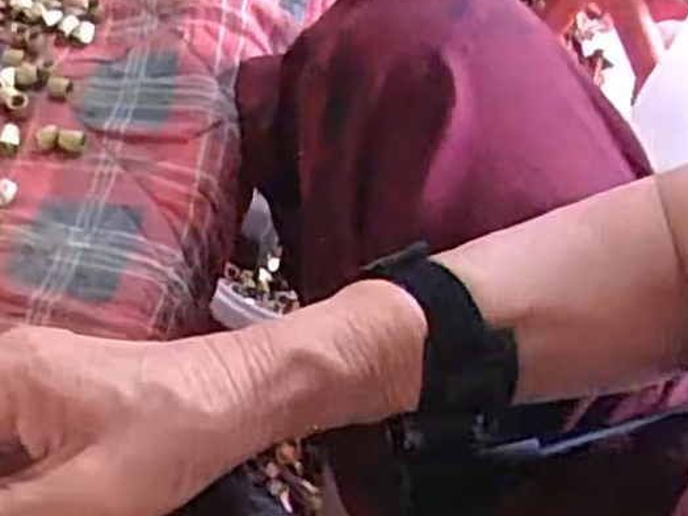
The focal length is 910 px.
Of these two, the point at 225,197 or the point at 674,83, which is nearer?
the point at 225,197

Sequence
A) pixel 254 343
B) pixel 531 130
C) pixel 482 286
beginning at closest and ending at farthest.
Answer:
pixel 254 343 → pixel 482 286 → pixel 531 130

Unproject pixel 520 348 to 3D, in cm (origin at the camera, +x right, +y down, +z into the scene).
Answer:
(6.4, 3.3, 35.6)

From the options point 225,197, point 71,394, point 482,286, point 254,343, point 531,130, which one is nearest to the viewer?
point 71,394

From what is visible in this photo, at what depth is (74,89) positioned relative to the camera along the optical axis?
510 mm

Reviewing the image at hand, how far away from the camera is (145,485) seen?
0.284m

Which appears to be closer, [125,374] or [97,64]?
[125,374]

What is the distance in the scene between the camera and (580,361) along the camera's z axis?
36.4cm

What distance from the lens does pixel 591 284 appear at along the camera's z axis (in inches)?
14.07

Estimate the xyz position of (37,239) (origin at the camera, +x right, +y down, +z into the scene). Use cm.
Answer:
(-15.3, -0.9, 44.3)

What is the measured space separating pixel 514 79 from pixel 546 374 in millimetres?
139

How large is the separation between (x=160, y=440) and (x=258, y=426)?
35 mm

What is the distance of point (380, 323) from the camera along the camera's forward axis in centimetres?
33.0

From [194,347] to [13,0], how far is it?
339mm

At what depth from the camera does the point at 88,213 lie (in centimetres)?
45.1

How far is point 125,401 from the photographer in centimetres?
28.1

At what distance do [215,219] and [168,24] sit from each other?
137 mm

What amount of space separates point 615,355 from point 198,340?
158 millimetres

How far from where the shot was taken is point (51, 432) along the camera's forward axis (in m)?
0.281

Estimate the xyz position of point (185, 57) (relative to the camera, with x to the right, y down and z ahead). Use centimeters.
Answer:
(-9.0, -11.5, 51.3)

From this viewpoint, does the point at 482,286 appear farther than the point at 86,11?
No

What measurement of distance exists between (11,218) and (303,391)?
21.4cm

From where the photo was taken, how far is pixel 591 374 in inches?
14.54
